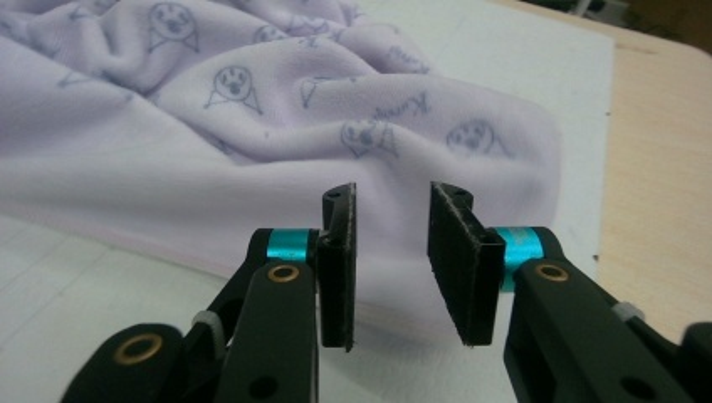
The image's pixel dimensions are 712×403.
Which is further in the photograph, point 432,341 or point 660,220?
point 660,220

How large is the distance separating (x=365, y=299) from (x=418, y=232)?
0.036m

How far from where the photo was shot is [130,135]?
163 millimetres

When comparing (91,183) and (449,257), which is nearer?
(449,257)

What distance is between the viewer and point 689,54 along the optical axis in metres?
0.352

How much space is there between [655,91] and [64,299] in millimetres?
423

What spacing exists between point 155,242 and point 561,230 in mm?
192

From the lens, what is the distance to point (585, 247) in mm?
177

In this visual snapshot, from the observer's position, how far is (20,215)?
0.165m

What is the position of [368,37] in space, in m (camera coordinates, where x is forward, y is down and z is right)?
(0.216, -0.097, 0.008)

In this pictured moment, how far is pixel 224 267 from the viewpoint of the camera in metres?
0.150

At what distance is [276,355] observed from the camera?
5.0 centimetres

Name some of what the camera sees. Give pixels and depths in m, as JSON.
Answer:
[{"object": "printed fabric", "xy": [252, 108], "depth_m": 0.178}]

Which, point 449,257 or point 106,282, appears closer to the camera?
point 449,257

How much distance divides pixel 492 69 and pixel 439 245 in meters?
0.221

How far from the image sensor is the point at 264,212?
0.148m

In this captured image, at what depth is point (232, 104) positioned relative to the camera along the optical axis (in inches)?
7.01

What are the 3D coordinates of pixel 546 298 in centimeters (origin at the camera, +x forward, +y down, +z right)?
(6.2, 1.6, 3.2)
